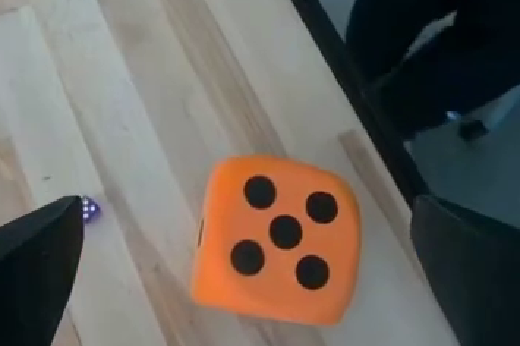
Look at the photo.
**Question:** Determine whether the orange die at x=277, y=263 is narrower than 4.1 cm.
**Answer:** No

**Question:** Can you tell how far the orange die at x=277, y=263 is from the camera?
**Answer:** About 0.229 m from the camera.

